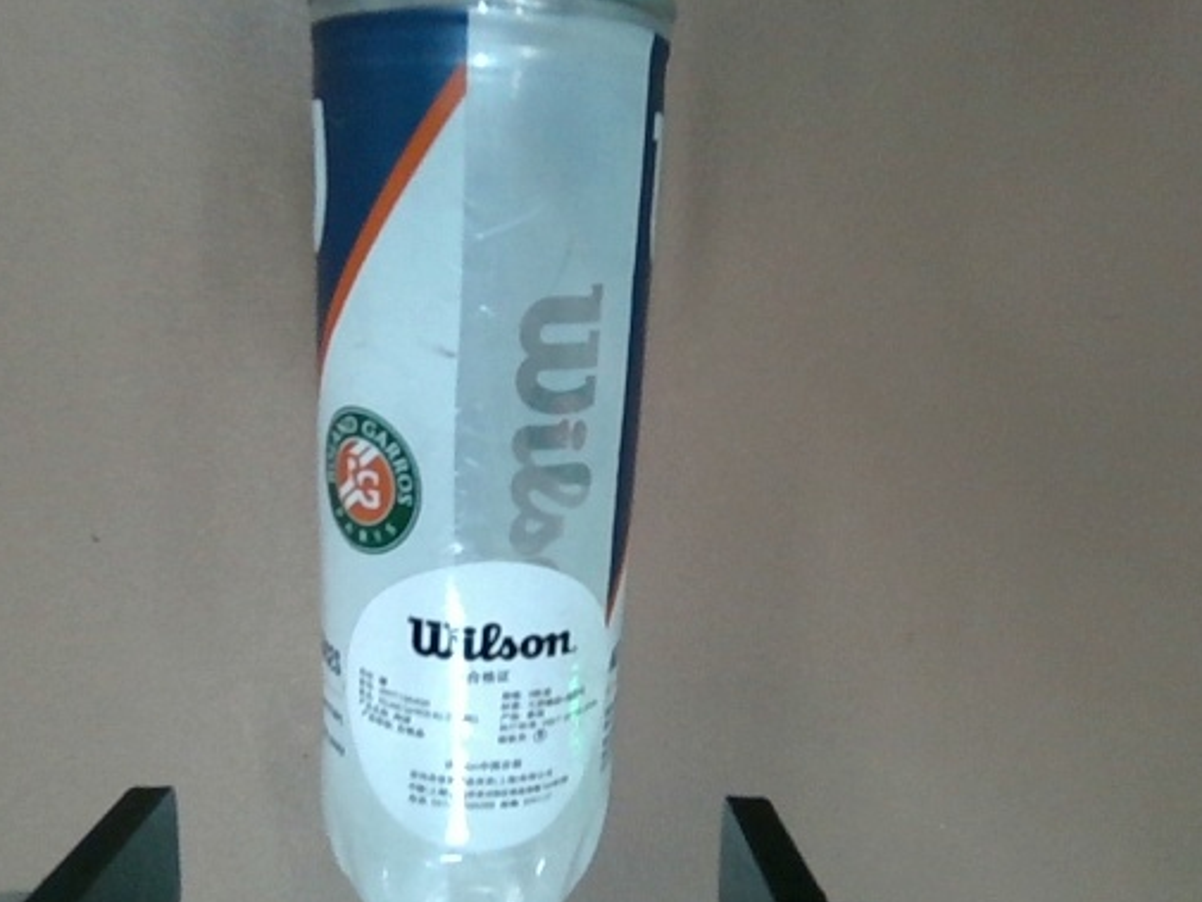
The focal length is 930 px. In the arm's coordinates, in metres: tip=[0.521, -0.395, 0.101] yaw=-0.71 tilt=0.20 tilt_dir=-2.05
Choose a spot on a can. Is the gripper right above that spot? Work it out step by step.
Can: pixel (489, 86)
Spot straight below the gripper: (454, 741)
Error right in the picture ~ 0.011 m
Error up in the picture ~ 0.130 m
Picture right, in the arm's axes = (cos(yaw), sin(yaw)) = (cos(-0.71), sin(-0.71)) = (0.758, -0.652)
Picture up, in the arm's axes = (-sin(yaw), cos(yaw)) = (0.652, 0.758)
Move = error right * picture right + error up * picture up = 0.011 * (0.758, -0.652) + 0.130 * (0.652, 0.758) = (0.093, 0.091) m
New position = tip + move = (0.521, -0.395) + (0.093, 0.091) = (0.614, -0.304) m
Distance to move = sqrt(0.093**2 + 0.091**2) = 0.130 m
Lined up (within 0.02 m)? 0.130 >= 0.02, so no
